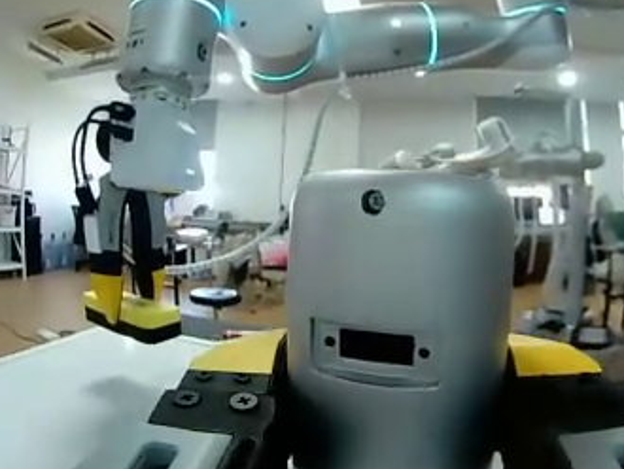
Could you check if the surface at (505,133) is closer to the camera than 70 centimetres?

no

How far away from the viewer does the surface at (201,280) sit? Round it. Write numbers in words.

four hundred twenty-three centimetres

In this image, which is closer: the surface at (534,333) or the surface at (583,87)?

the surface at (534,333)

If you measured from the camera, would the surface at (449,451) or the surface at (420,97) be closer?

the surface at (449,451)

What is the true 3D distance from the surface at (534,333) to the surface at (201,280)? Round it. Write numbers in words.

three hundred thirty-three centimetres

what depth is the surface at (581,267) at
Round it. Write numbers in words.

one hundred seventy-one centimetres

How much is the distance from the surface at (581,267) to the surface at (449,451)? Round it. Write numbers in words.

two hundred ten centimetres

